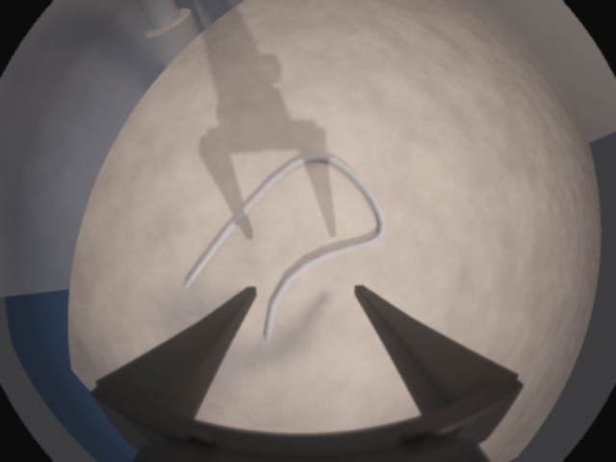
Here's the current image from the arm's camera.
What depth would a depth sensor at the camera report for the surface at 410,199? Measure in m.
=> roughly 0.176 m
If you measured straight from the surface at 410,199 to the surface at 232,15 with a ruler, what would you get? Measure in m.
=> roughly 0.374 m
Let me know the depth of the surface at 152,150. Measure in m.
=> roughly 0.173 m
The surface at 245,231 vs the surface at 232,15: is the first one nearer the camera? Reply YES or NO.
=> YES
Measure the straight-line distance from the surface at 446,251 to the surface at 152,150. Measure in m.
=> roughly 0.314 m
